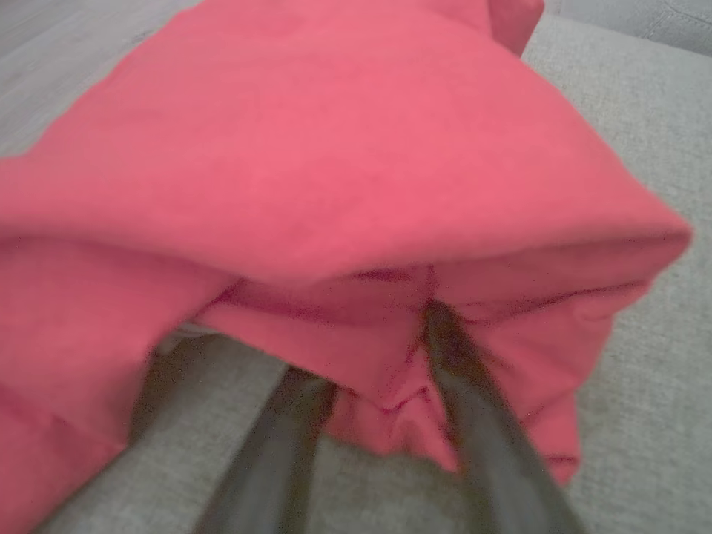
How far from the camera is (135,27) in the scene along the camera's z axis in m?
0.921

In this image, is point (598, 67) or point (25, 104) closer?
point (598, 67)

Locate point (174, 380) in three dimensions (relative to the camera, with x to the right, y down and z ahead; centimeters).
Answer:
(-4.8, 3.0, 9.7)

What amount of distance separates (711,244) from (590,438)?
0.260ft

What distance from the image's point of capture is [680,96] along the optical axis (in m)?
0.150

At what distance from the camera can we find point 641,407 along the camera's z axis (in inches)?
3.20

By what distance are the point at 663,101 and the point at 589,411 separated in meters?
0.147

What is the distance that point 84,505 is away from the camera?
0.085m

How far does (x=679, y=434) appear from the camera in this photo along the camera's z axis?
7.7 centimetres

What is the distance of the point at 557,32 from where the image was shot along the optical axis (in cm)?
18.6

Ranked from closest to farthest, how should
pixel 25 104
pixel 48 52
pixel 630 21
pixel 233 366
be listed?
1. pixel 233 366
2. pixel 630 21
3. pixel 25 104
4. pixel 48 52

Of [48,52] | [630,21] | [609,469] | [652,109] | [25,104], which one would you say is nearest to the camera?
[609,469]

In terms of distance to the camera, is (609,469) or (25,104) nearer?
(609,469)

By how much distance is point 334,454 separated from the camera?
86mm

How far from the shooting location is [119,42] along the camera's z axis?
0.887m

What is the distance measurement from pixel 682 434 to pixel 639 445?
12mm

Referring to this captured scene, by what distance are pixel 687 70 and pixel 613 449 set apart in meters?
0.193

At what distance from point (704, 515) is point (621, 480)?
0.063 ft

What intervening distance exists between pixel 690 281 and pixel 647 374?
3.7cm

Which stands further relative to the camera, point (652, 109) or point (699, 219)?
point (652, 109)

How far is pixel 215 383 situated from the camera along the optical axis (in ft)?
0.314

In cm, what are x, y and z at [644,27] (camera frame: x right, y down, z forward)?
(27.7, -23.2, 32.5)

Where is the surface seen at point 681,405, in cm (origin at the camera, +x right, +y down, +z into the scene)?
(8.1, 3.4, 8.1)
